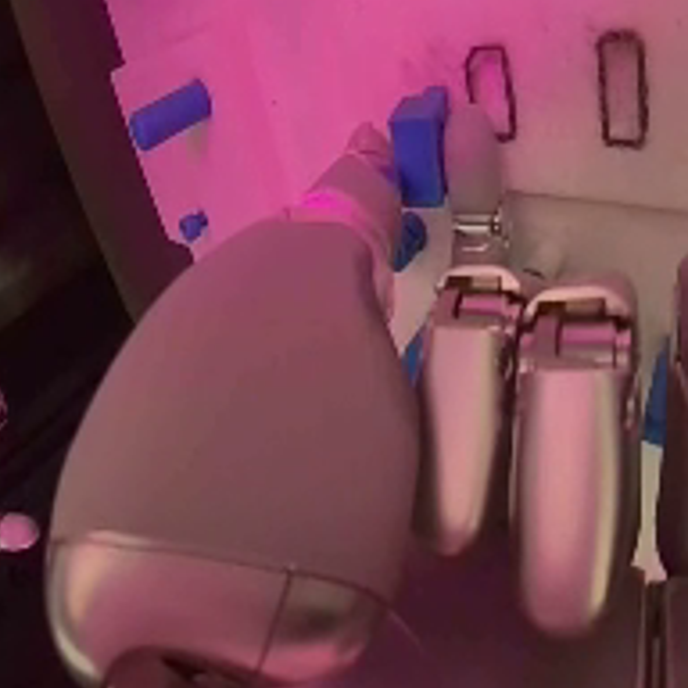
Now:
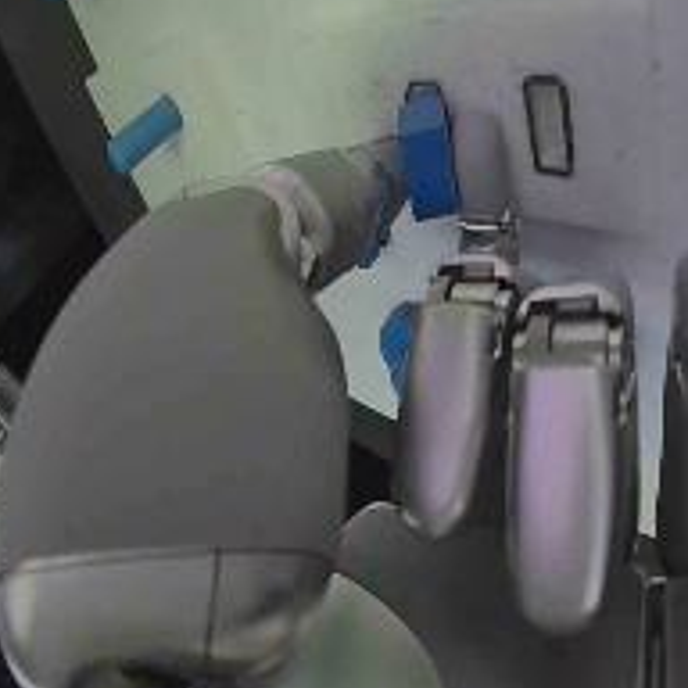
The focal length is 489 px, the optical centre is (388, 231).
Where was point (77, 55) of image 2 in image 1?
[103, 50]
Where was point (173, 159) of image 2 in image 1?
[196, 150]
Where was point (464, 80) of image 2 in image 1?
[532, 42]
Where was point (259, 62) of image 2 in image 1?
[304, 41]
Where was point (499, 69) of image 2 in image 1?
[572, 28]
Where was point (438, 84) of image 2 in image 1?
[504, 48]
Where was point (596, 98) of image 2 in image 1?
[674, 57]
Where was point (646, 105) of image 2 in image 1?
out of view
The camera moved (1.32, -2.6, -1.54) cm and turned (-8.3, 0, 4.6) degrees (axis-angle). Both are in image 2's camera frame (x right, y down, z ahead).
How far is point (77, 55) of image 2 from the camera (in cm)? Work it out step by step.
Same point in image 1: (103, 50)
Lens distortion: too large to triangulate
Depth by eye ≈ 29.5 cm
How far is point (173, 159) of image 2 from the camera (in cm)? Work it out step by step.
Same point in image 1: (196, 150)
Lens distortion: too large to triangulate
Depth by eye ≈ 25.1 cm
